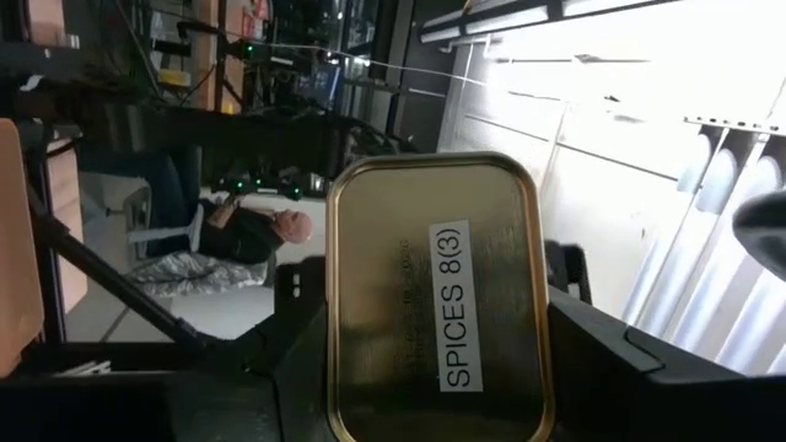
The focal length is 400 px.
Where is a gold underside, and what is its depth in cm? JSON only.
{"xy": [430, 295], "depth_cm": 8.6}
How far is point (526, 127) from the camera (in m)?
3.679
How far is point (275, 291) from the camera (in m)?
0.241
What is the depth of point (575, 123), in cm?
303.6
